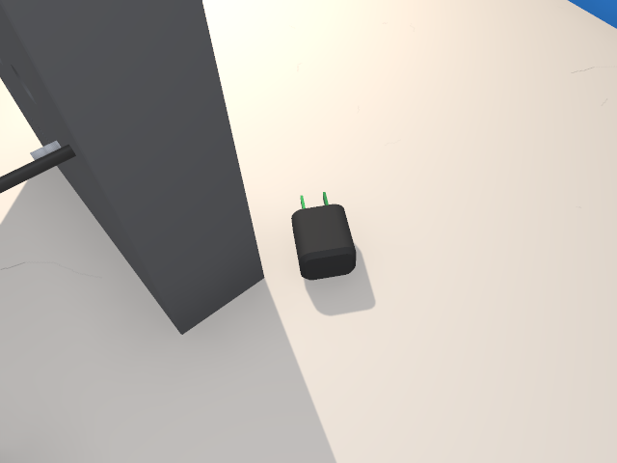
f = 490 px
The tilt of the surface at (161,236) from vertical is 0°.
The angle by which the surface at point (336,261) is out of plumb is 0°.
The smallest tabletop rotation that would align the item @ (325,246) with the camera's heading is 5°.
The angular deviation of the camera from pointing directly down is 39°.
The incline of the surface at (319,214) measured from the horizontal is 0°.
